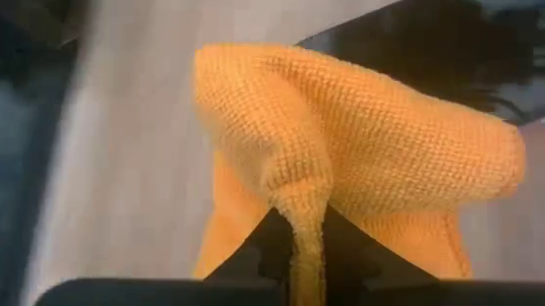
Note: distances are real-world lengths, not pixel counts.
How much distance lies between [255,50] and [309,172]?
0.137ft

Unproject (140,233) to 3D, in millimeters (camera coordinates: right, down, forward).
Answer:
(-55, 34, 132)

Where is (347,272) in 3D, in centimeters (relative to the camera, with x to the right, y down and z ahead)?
(1.5, 2.4, 6.3)

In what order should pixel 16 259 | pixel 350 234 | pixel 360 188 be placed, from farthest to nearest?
1. pixel 16 259
2. pixel 360 188
3. pixel 350 234

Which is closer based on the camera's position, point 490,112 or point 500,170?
point 500,170

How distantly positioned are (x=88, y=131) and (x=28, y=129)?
30 millimetres

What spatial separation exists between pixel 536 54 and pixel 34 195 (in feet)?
0.733

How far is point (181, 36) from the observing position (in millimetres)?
155

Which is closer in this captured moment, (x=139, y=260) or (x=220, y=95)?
(x=220, y=95)

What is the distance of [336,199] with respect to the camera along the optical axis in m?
0.103

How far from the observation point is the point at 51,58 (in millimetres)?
156

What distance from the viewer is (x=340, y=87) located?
0.314 feet

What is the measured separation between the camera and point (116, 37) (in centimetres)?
15.8

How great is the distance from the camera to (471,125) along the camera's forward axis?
0.098m

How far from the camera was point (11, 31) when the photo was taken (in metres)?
0.135

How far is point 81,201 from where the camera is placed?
0.449 feet

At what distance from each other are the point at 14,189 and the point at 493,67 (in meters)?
0.214

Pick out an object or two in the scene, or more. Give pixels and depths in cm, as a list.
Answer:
- soft bright orange microfiber cloth (364, 147): 9.8 cm
